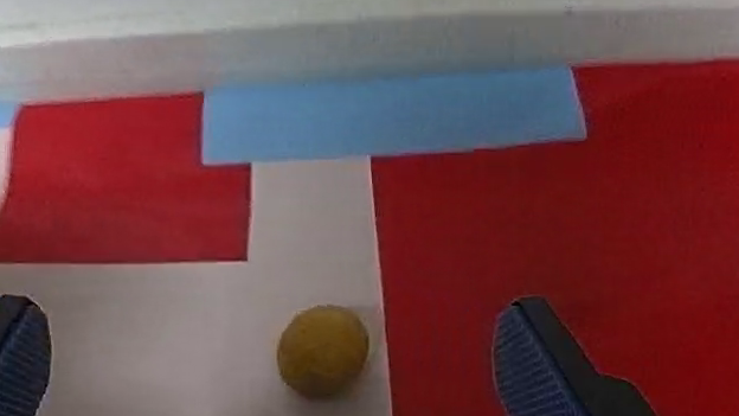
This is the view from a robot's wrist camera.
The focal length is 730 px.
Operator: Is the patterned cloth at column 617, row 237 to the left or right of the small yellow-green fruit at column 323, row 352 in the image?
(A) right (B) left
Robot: A
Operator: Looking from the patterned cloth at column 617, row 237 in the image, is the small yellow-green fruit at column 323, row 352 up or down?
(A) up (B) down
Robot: B
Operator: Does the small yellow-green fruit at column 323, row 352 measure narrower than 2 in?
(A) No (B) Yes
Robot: B
